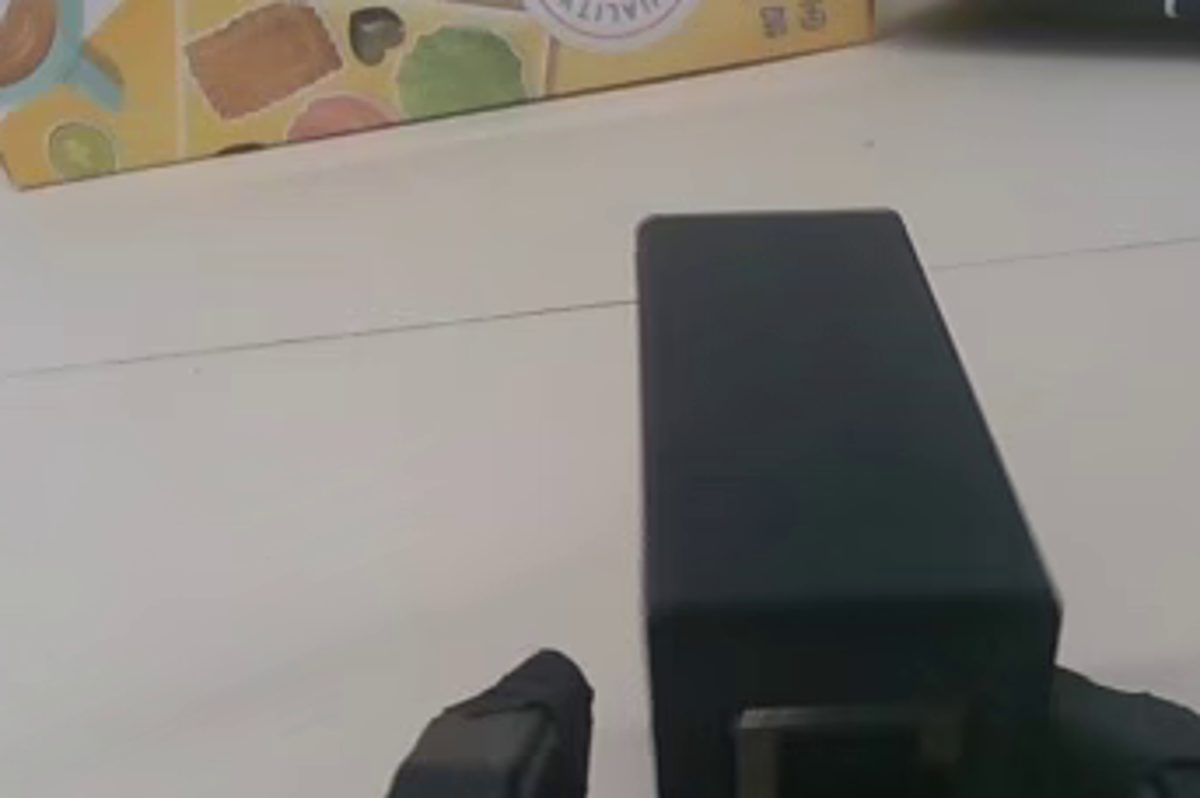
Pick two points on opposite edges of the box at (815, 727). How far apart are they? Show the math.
True size ≈ 2.1 cm
Edge pixels: (651, 732), (1043, 722)
Size in pixels = sqrt((1043 - 651)^2 + (732 - 722)^2) = 392 px
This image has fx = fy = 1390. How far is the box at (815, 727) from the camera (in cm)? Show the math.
Depth = focal length * true size / size in pixels = 1390 * 2.1 / 392 = 7.4 cm
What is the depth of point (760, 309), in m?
0.101
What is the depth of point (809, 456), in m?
0.084
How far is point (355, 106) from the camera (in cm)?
32.3
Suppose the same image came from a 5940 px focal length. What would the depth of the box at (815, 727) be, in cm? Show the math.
Depth = focal length * true size / size in pixels = 5940 * 2.1 / 392 = 31.8 cm
